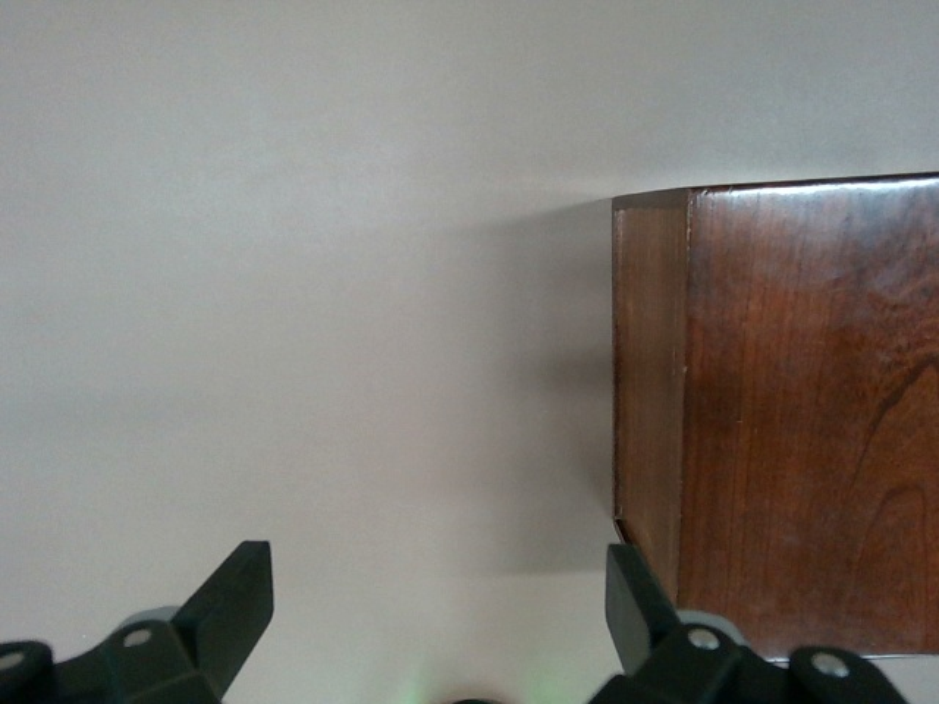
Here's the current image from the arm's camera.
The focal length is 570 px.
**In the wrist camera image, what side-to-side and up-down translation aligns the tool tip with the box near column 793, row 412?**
I'd say 0.22 metres right and 0.01 metres up.

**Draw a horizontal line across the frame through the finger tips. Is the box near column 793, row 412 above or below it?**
In the frame, the box near column 793, row 412 is above the finger tips.

